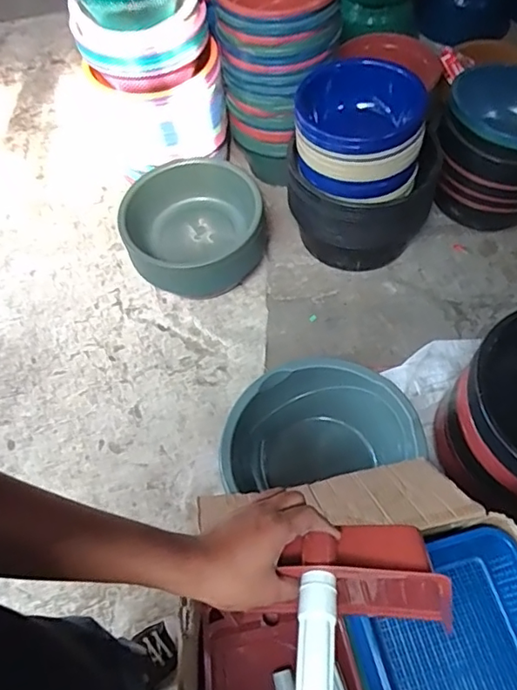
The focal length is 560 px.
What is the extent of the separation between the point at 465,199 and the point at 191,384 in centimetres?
92.3

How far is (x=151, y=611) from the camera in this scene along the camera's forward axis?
1249mm

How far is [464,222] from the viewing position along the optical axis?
66.97 inches

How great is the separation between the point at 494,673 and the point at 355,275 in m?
1.095

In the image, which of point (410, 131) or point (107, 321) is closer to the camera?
point (410, 131)

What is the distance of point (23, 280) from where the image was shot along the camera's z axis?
1676 millimetres

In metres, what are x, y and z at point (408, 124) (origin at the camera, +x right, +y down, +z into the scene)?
(0.345, -0.507, 1.290)

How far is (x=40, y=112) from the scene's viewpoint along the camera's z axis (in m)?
1.961

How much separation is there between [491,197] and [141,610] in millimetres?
1385

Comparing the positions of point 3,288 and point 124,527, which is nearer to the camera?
point 124,527

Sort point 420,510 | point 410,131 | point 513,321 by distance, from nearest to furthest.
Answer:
1. point 420,510
2. point 513,321
3. point 410,131

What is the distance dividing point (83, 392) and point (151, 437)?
23.4 cm

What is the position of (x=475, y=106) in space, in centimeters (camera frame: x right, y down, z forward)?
(60.0, -65.7, 154.8)

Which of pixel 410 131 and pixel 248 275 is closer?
pixel 410 131

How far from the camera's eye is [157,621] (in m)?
1.231

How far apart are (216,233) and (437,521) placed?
108.7 cm

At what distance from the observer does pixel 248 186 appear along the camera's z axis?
1.586 metres

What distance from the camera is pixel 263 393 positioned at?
1.180 m

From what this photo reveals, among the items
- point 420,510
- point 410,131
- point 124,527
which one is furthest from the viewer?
point 410,131

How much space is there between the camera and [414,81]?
51.77 inches

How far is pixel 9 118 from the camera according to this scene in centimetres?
198.6

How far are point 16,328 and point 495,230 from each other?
4.742ft

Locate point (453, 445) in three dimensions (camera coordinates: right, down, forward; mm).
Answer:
(417, 215, 1199)
